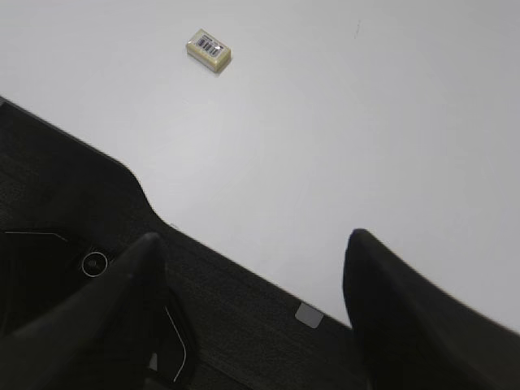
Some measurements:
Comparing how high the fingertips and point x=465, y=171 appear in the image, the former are lower.
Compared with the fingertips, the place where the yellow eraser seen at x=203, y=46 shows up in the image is higher.
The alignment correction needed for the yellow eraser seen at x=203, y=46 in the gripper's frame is 4 centimetres to the left and 4 centimetres up.
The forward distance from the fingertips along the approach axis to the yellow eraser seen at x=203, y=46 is 24 centimetres.
